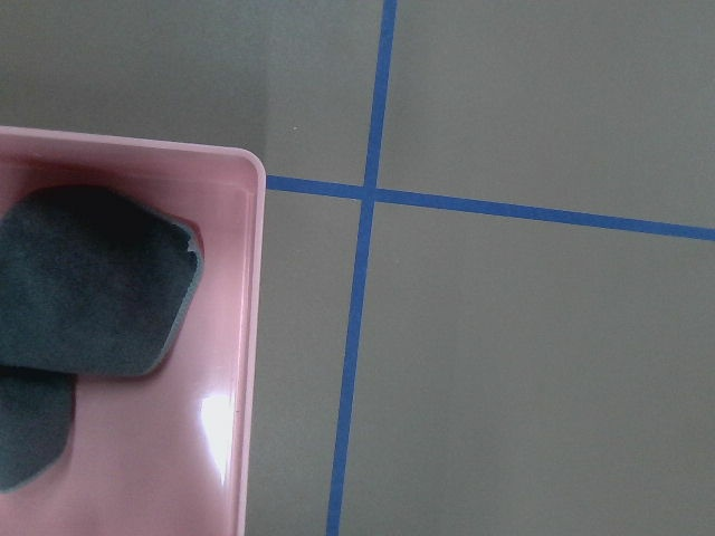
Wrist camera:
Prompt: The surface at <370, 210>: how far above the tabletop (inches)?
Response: 0.0

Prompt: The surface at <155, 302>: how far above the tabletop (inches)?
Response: 0.7

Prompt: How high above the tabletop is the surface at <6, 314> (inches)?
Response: 2.1

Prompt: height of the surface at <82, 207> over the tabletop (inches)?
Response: 1.0

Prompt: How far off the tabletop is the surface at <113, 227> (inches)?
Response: 0.8

